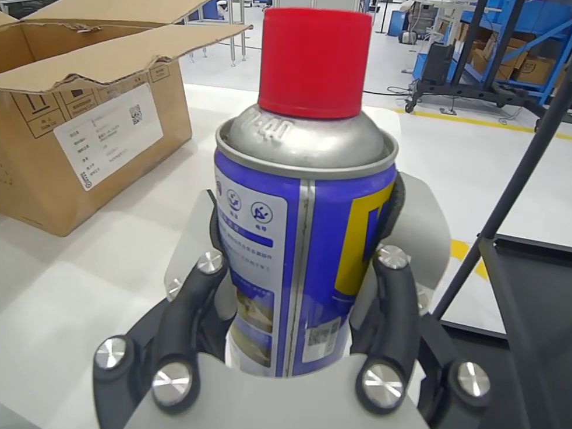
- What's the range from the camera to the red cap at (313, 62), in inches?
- 3.0 in.
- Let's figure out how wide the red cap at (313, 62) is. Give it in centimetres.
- 3.1 cm.
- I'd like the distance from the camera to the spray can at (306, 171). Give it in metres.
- 0.076 m.
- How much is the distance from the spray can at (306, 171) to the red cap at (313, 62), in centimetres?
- 3.1 cm.
